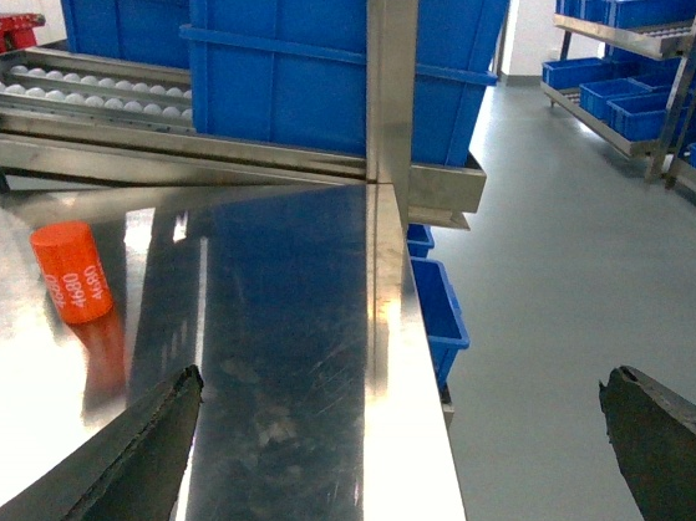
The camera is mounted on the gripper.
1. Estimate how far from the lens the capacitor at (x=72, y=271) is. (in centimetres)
43.2 cm
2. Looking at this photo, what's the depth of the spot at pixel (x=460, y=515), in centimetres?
28.6 cm
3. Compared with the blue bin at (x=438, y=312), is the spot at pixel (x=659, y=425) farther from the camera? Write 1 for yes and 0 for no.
0
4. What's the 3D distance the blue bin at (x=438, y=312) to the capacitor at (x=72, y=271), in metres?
0.904 m
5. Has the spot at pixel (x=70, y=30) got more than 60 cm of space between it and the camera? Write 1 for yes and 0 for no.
1
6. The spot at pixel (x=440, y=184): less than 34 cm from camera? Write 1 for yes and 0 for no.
0
